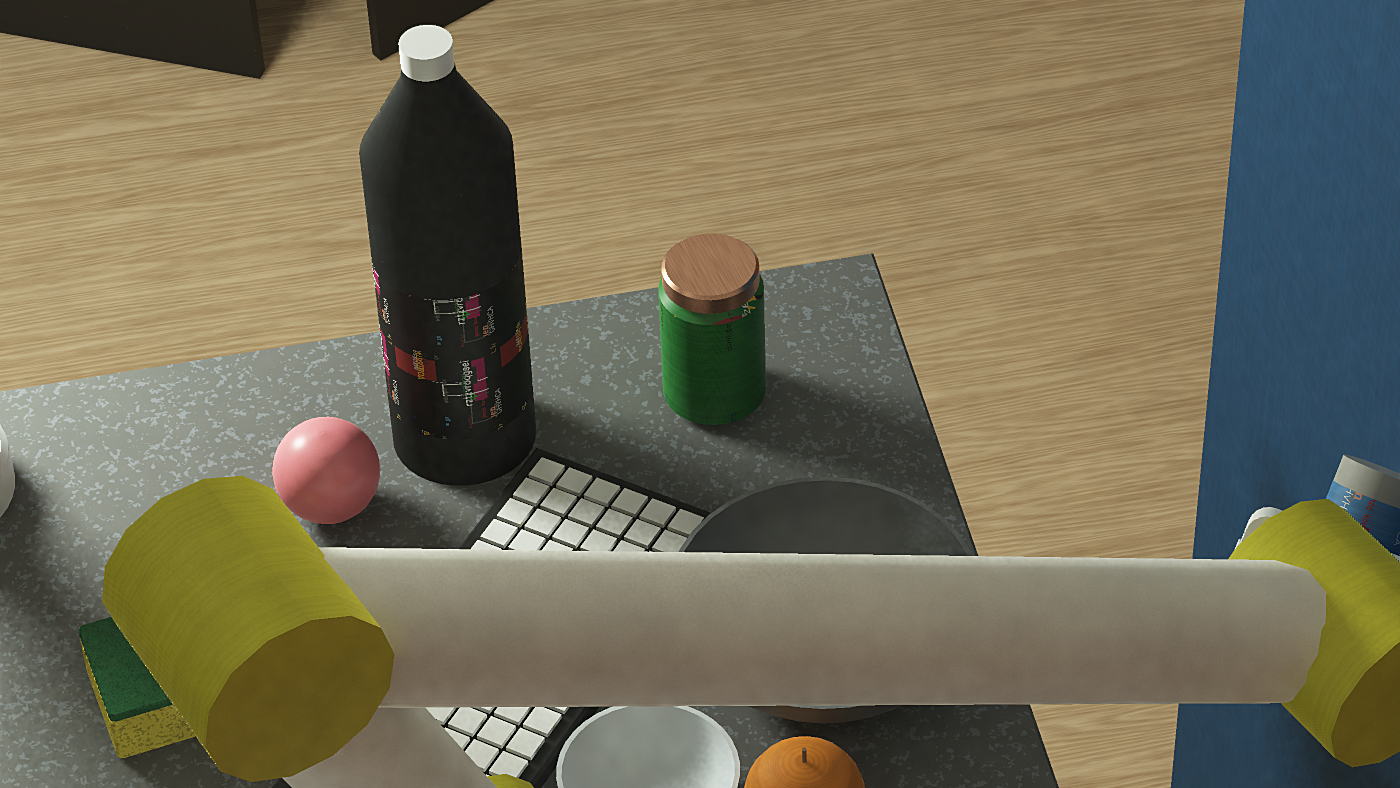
farther item, the jar located at 712,329 vs the surface at 963,336 ... surface at 963,336
more distant of the surface at 1060,687 / the bottle located at 448,271 ... bottle located at 448,271
3D distance between the jar located at 712,329 and the surface at 1049,491 (m) ... 1.2
camera depth of the surface at 701,6 (m) ... 3.9
depth to the ball located at 326,470 (m) ... 2.3
